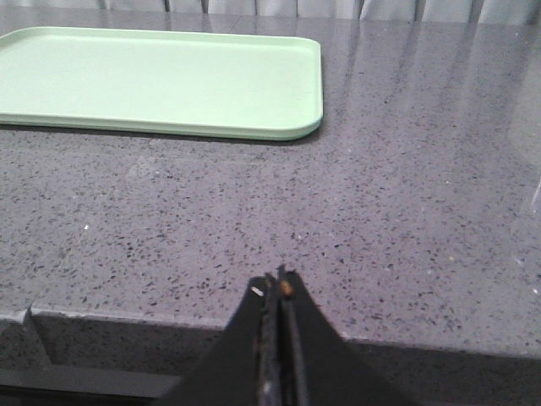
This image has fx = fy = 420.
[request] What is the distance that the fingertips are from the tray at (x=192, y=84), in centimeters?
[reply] Around 32 cm to the tray at (x=192, y=84).
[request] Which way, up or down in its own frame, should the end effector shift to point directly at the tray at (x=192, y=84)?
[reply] You'd move up.
